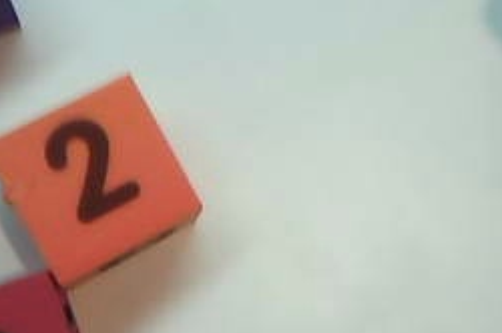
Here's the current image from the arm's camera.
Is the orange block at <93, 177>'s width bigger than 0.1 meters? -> Nope.
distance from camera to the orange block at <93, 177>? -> 0.287 meters.
